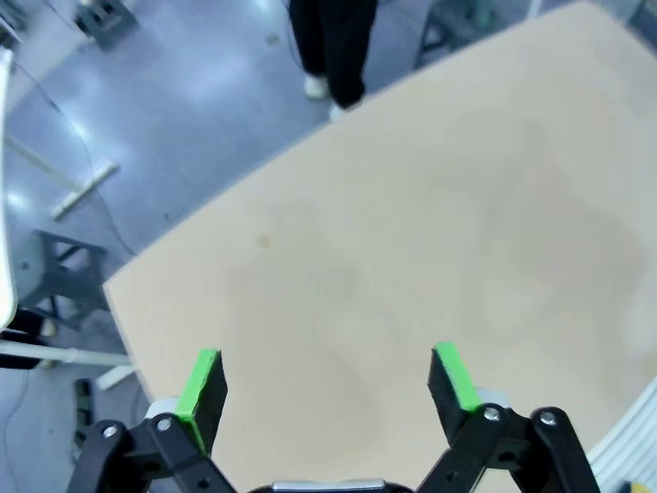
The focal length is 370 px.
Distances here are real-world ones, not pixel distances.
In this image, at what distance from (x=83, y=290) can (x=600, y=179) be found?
167.7 cm

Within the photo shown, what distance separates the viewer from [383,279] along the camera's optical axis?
1.518 ft

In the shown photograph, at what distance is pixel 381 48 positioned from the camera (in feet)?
5.55

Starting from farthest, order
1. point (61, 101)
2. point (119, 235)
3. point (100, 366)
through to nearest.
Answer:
point (61, 101)
point (119, 235)
point (100, 366)

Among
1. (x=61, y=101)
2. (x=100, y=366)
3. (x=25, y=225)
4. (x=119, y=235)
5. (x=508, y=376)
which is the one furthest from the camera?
(x=61, y=101)

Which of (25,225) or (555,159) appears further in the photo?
(25,225)

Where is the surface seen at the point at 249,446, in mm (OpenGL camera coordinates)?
(-99, -246, -426)

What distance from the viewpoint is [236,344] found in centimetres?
46.5

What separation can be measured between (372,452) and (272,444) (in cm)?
12.4

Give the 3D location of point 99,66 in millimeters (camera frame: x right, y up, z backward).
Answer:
(-1612, 1322, -2046)

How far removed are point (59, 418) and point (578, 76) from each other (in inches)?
91.93

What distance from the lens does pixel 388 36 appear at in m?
1.71

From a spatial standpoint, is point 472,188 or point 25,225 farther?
point 25,225

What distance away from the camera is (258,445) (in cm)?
42.5

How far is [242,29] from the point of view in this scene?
187.9 centimetres

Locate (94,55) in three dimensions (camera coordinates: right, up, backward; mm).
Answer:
(-1726, 1466, -2107)

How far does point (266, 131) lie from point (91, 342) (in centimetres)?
127.6

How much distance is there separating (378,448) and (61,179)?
1.89 meters

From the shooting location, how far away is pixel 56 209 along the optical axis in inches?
65.10

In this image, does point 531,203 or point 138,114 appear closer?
point 531,203

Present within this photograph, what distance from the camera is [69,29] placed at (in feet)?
7.70

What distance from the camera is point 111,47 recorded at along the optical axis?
2.09 meters

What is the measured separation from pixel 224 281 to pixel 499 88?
0.52 meters
